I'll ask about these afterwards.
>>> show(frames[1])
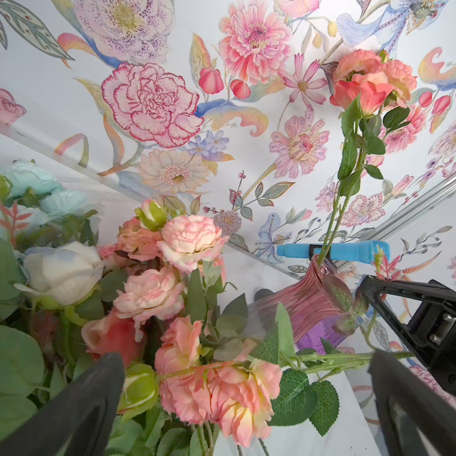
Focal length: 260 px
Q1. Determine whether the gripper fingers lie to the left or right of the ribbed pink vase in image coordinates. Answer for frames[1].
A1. left

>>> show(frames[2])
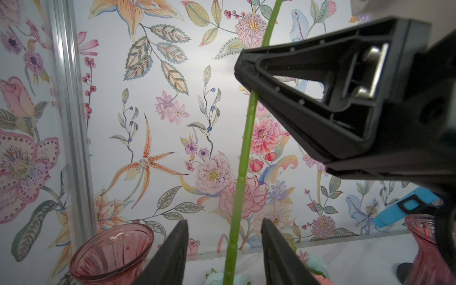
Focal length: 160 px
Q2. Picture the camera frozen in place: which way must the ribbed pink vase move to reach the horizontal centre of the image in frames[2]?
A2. right

